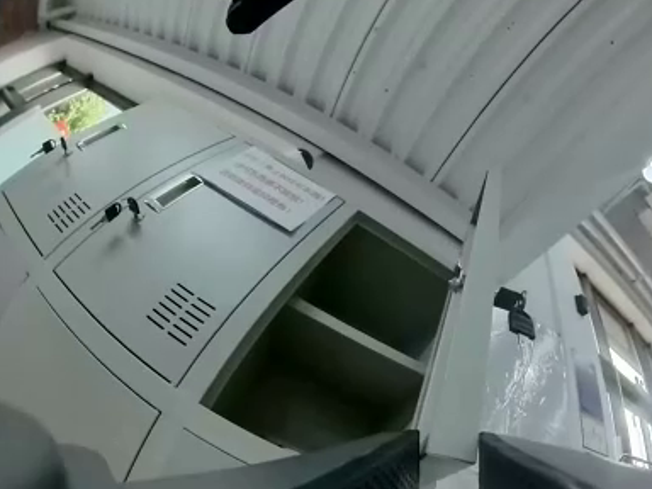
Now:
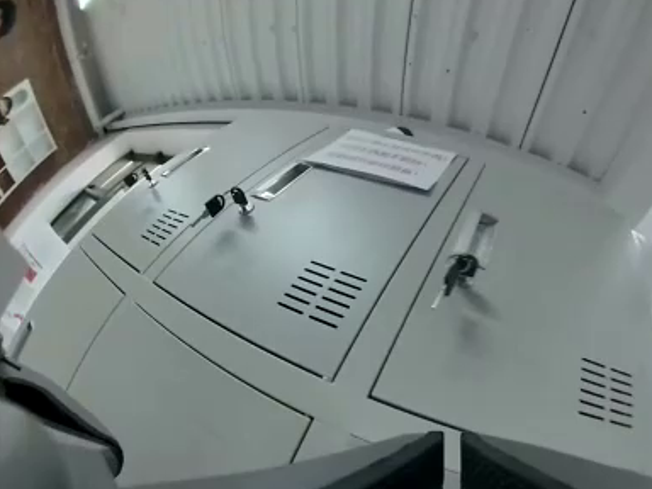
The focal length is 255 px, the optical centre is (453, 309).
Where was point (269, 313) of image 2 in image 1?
[139, 322]
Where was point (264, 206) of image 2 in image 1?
[152, 216]
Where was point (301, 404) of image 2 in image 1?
[153, 401]
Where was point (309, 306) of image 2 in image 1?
[169, 323]
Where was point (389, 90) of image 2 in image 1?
[327, 90]
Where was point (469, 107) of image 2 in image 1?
[395, 131]
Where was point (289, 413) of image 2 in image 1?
[144, 406]
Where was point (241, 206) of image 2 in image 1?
[134, 214]
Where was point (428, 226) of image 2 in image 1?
[281, 264]
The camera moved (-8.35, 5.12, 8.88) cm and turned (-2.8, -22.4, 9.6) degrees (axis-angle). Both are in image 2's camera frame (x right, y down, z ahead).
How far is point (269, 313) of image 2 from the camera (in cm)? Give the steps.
In image 1: (139, 322)
Lens distortion: too large to triangulate
Depth by eye ≈ 20.4 cm
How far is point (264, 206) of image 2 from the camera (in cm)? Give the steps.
In image 1: (152, 216)
Lens distortion: too large to triangulate
Depth by eye ≈ 27.3 cm
